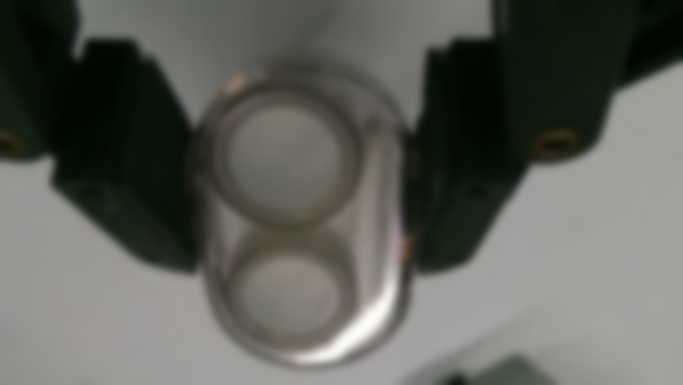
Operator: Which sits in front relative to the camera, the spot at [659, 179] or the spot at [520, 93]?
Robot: The closer one is the spot at [520, 93].
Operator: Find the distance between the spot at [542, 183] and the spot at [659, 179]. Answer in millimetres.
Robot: Approximately 39 mm.
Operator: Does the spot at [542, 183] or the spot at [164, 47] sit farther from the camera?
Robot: Farther: the spot at [542, 183]
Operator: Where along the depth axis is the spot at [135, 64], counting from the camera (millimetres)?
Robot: I'd estimate 82 mm.
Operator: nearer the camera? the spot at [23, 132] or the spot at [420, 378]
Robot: Looks like the spot at [23, 132].
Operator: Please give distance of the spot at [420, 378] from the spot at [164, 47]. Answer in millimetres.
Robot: It's about 170 mm.
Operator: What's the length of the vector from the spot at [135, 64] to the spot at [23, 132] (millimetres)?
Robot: Just about 21 mm.
